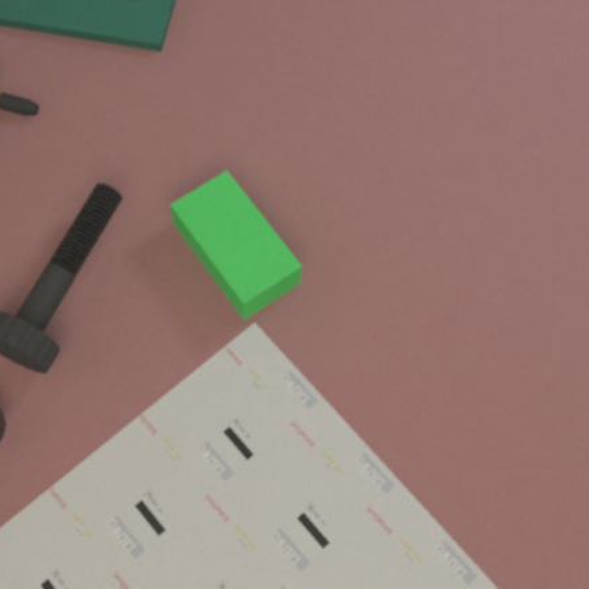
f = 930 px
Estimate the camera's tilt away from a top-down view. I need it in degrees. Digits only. 22
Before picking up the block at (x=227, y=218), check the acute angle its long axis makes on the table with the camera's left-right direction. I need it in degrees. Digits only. 54
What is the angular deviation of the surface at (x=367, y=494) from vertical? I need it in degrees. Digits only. 90
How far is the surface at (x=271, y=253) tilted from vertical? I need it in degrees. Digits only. 90
